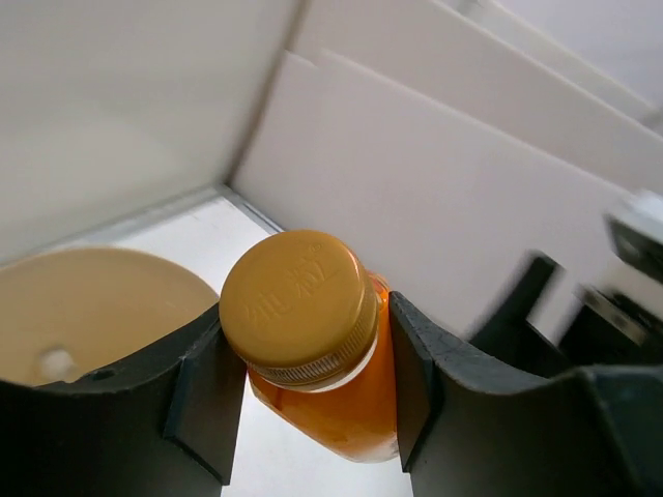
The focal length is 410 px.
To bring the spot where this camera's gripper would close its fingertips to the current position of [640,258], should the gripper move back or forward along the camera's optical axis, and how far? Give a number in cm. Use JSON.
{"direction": "forward", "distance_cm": 7.0}

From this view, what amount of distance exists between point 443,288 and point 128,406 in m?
0.862

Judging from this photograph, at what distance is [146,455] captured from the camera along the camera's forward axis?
68 millimetres

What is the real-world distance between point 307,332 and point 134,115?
677 millimetres

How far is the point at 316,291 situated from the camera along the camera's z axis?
99 millimetres

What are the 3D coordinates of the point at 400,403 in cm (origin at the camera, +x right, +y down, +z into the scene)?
(1.9, 4.3, 11.7)

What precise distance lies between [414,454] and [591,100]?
764 mm

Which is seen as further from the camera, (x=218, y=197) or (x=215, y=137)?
(x=218, y=197)

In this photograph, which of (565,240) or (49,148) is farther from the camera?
(565,240)

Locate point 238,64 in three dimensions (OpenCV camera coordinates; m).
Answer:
(-0.185, -0.366, 0.777)

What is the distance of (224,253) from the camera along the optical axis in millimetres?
807

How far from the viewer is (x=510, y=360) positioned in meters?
0.273

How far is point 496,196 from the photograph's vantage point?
775 mm

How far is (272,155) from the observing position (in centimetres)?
94.9

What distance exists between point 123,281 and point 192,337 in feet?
1.217

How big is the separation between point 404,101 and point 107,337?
64.8cm

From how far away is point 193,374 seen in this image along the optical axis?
3.48 inches

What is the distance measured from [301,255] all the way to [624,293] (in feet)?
0.757

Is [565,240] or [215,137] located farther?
[215,137]

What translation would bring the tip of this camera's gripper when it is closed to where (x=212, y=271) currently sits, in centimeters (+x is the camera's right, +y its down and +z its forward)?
(-22.2, 1.7, 61.1)

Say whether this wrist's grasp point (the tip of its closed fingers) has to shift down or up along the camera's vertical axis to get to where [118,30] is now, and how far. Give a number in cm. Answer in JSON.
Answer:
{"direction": "up", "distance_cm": 31.4}

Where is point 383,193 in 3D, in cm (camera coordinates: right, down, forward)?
(10.5, -13.1, 86.6)

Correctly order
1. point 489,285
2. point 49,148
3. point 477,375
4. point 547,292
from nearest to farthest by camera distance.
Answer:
point 477,375
point 547,292
point 49,148
point 489,285

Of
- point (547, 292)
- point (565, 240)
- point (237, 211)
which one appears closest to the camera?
point (547, 292)

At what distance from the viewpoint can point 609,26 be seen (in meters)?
1.433

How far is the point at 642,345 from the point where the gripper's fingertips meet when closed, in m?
0.190

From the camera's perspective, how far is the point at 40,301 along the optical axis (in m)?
0.381
